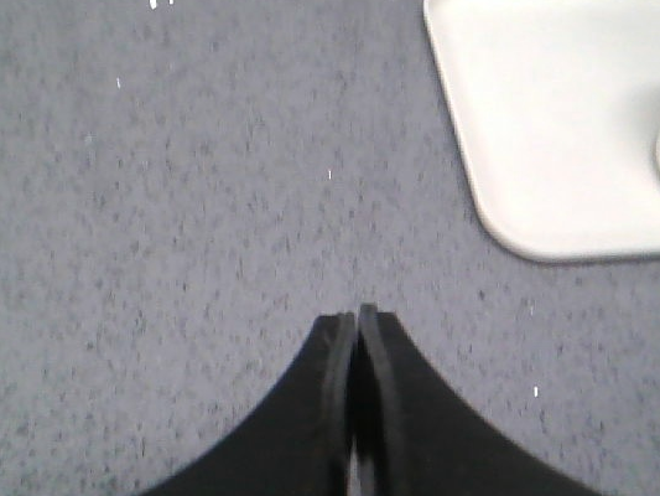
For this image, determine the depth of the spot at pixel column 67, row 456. 23.7 centimeters
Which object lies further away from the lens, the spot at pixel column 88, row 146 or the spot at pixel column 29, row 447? the spot at pixel column 88, row 146
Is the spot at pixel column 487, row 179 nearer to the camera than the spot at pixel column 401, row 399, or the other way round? the spot at pixel column 401, row 399
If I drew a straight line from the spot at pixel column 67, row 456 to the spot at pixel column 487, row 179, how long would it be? 23.2 centimeters
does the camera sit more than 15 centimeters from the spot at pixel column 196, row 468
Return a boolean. false
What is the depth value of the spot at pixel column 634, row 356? 27.1 centimeters
